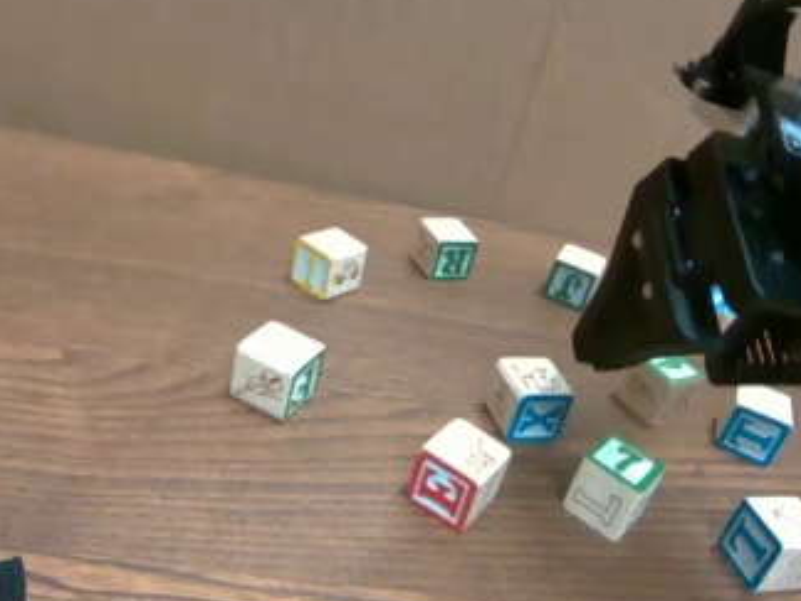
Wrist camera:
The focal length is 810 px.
> Which way in the image should the green-lettered cube at column 616, row 478 be dragged so it ends up nearer the pale wooden cube at column 275, row 382, right or left?
left
> In a horizontally flipped copy of this photo, which side would the green-lettered cube at column 616, row 478 be on compared with the pale wooden cube at column 275, row 382, left or right?
left
